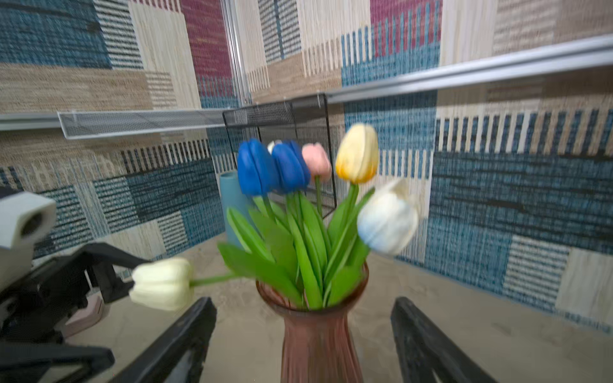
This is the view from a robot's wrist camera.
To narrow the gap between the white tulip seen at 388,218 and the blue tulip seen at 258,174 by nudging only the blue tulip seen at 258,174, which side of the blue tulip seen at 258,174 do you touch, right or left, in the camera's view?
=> Left.
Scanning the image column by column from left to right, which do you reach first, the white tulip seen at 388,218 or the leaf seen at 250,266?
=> The leaf.
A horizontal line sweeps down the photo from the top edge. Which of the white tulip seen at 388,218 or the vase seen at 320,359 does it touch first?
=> The white tulip.
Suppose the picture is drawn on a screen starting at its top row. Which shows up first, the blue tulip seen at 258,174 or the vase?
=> The blue tulip.
